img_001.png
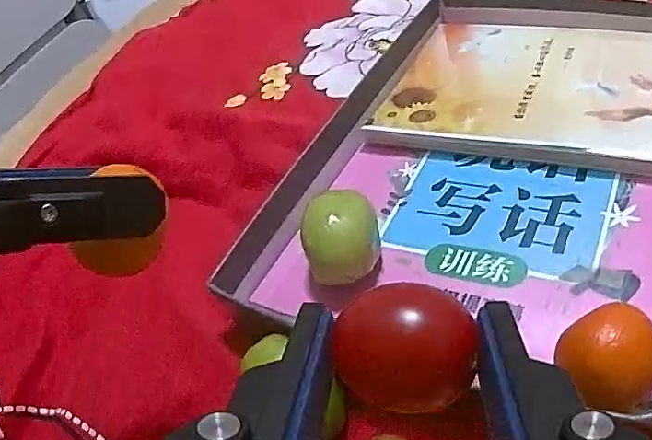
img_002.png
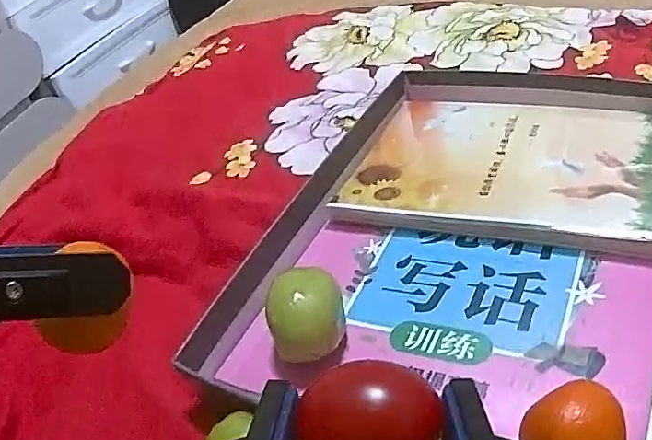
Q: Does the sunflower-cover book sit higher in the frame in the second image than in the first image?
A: no
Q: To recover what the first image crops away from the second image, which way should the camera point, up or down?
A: up
